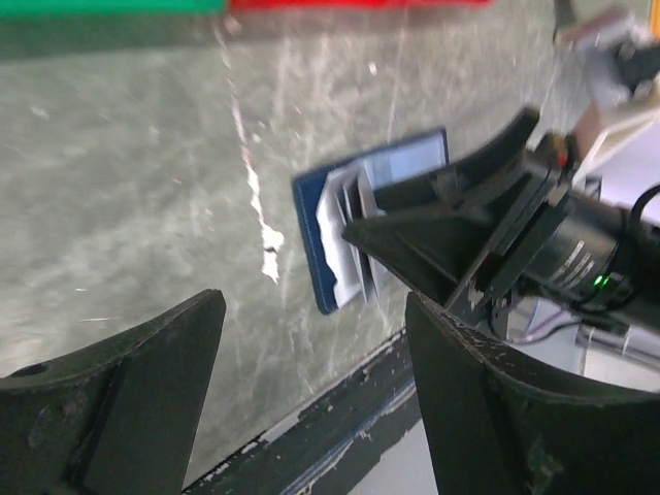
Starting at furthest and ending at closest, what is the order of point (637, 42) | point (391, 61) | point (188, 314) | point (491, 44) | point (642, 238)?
point (491, 44)
point (391, 61)
point (642, 238)
point (637, 42)
point (188, 314)

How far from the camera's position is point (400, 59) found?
1.010 feet

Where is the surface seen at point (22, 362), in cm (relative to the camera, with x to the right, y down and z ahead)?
(-13.8, 5.1, 18.0)

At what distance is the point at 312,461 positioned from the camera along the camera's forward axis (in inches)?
12.65

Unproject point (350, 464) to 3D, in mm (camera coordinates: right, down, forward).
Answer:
(18, 187, 350)

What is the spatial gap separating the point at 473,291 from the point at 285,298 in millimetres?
121

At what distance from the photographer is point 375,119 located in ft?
0.99

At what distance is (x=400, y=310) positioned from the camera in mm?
367

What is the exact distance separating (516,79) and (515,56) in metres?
0.02

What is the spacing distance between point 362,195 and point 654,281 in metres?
0.17

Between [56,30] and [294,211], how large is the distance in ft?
0.49

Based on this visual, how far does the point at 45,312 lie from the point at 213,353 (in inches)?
4.03

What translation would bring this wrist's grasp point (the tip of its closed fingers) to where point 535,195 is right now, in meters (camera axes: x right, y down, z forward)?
(0.092, -0.044, 0.032)

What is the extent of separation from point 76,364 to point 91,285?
13.3 centimetres

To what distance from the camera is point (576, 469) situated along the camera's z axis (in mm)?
50

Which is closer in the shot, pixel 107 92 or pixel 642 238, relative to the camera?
pixel 107 92

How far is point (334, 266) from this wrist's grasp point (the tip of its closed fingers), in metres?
0.14

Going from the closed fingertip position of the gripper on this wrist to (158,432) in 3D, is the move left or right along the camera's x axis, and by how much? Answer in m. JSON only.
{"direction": "left", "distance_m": 0.041}

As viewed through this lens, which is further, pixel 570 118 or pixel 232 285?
pixel 570 118

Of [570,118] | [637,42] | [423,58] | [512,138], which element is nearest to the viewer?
[637,42]

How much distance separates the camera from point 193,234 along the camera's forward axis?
223 mm

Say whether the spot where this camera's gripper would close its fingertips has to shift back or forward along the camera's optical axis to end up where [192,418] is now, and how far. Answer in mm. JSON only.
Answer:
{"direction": "back", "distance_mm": 35}

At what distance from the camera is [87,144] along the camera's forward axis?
181 millimetres

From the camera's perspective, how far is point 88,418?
0.217ft

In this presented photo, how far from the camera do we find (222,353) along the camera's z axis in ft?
0.82

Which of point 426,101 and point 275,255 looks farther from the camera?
point 426,101

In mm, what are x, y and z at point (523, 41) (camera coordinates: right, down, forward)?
(209, -224, 430)
